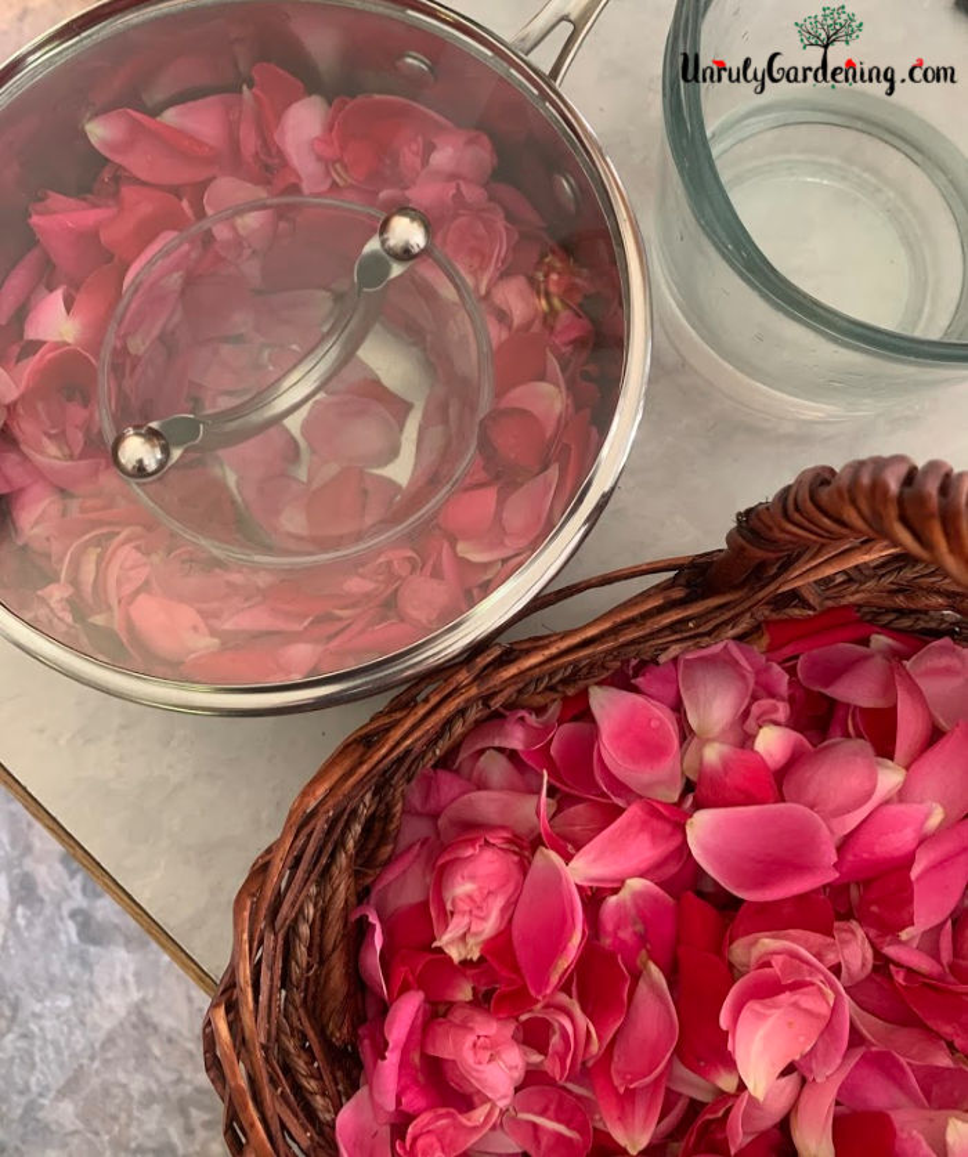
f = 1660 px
> If I'm looking through this camera, how far away is the pink rose petal at [704, 1016]? Round it. Tell me briefly.
Roughly 0.55 metres from the viewpoint.
